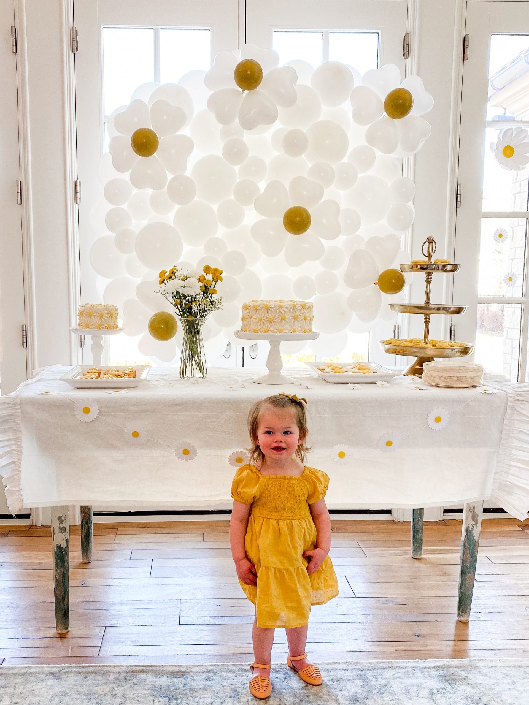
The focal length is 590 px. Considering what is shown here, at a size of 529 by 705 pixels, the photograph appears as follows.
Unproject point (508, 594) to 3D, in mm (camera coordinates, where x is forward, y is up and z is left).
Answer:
(2250, -919, -926)

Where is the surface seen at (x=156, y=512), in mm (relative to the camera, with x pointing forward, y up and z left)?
(2920, -788, 530)

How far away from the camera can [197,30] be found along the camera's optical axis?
273 cm

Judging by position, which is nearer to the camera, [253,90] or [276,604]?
[276,604]

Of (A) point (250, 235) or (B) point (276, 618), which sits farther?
(A) point (250, 235)

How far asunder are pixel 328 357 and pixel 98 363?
1145 mm

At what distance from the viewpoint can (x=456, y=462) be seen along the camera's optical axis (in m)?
1.98

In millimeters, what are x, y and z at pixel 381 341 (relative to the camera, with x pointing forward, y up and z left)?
(2371, 42, -468)

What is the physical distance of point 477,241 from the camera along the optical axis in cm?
289

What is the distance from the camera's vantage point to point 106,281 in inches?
103

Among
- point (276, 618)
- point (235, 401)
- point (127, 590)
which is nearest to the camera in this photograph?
point (276, 618)

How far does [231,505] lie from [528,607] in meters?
1.37

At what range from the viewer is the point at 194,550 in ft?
8.48

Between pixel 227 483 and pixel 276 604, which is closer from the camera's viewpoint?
pixel 276 604

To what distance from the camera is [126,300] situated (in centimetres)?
247

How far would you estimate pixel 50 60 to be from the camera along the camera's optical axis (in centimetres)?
266

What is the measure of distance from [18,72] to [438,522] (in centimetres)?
290

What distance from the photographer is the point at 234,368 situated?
2418 mm

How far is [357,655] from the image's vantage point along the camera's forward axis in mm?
1854

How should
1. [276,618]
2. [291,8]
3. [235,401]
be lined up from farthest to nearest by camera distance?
[291,8], [235,401], [276,618]

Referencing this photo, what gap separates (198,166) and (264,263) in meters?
0.47

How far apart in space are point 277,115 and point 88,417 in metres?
1.32

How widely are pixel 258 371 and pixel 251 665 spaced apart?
1.06m
